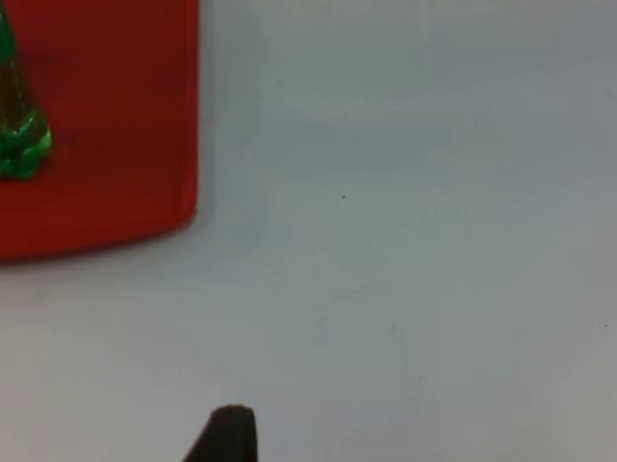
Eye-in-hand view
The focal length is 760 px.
How far is the surface at 29,318 away from the surface at 336,168 (cm)? Answer: approximately 23.2 cm
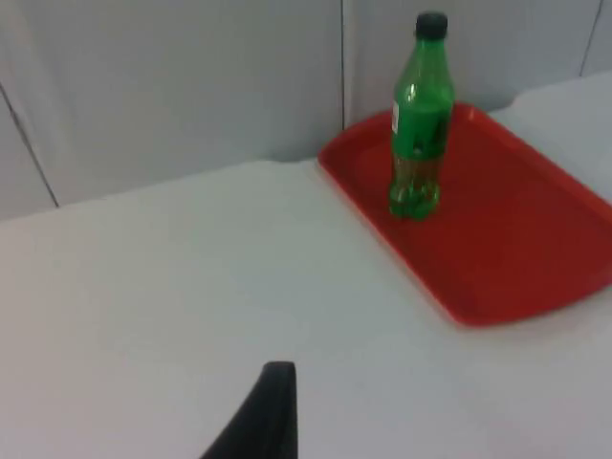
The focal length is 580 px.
How far is the surface at 355,250 away from the surface at 431,401 (cm)? Answer: approximately 20.4 cm
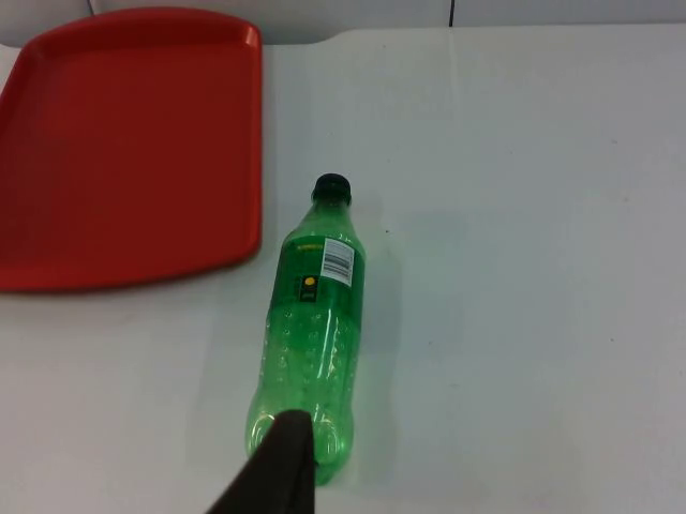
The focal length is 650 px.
How far is the surface at 482,323 away from the surface at 456,361 (cm)? Answer: approximately 3.8 cm
